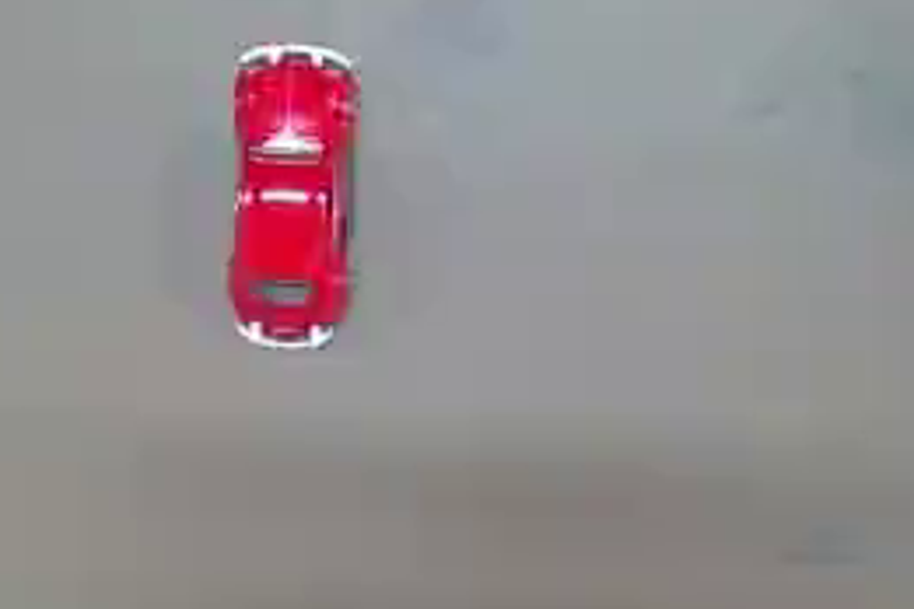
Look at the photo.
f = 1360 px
Q1. Report the longest visible dimension of the car located at [292, 197]. Report lengths in mm.
A1. 116 mm

Q2. I'd like to know the width of the car located at [292, 197]. Report lengths in mm.
A2. 44 mm

